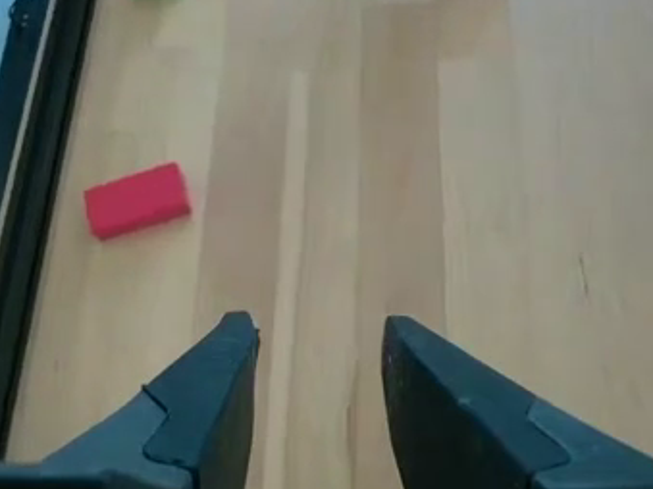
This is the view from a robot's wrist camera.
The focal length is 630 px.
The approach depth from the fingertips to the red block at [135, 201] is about 26.6 centimeters.
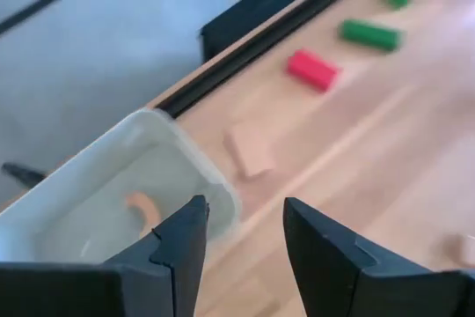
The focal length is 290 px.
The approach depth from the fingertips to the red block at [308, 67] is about 28.1 centimeters.
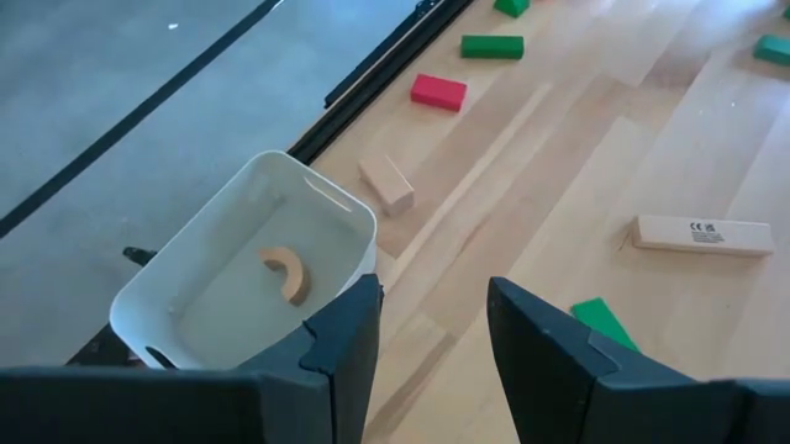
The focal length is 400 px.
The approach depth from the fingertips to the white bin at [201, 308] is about 24.0 centimeters.
